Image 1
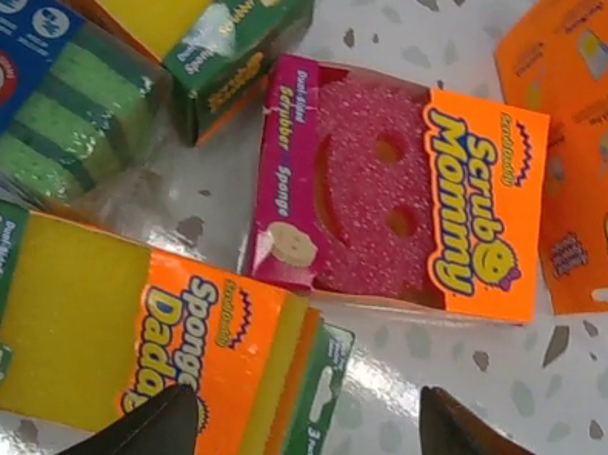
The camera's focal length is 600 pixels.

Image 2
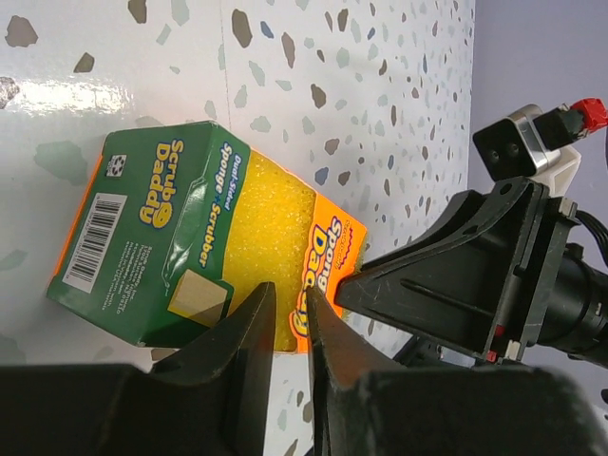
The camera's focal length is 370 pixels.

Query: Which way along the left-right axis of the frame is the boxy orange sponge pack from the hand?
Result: left
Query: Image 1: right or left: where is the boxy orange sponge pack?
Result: right
